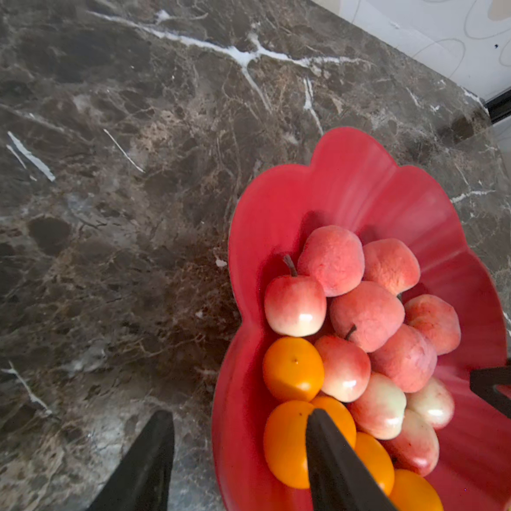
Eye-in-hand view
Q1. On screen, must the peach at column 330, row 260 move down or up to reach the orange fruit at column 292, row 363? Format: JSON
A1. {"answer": "down"}

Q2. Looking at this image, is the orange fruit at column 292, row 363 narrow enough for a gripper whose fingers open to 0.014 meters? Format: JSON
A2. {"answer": false}

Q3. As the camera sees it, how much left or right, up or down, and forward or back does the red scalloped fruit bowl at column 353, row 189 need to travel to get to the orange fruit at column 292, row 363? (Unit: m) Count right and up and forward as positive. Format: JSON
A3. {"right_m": -0.050, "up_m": -0.093, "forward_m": -0.050}

